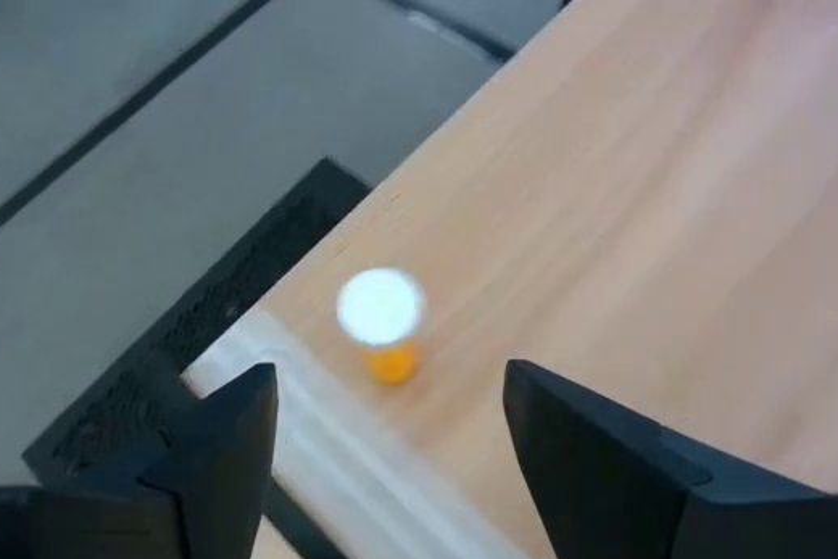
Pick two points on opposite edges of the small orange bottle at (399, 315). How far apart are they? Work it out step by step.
Real size ≈ 2.6 cm
Endpoints: (357, 343), (425, 299)
Size in pixels = √((425 − 357)² + (343 − 299)²) = 81 px
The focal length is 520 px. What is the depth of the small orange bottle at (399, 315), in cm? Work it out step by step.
Depth = focal length × real size / size in pixels = 520 × 2.6 / 81 = 16.7 cm
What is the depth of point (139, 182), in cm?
158.4
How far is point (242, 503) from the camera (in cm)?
8.2
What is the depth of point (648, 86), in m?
0.26
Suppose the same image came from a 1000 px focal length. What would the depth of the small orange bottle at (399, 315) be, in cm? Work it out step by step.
Depth = focal length × real size / size in pixels = 1000 × 2.6 / 81 = 32.1 cm
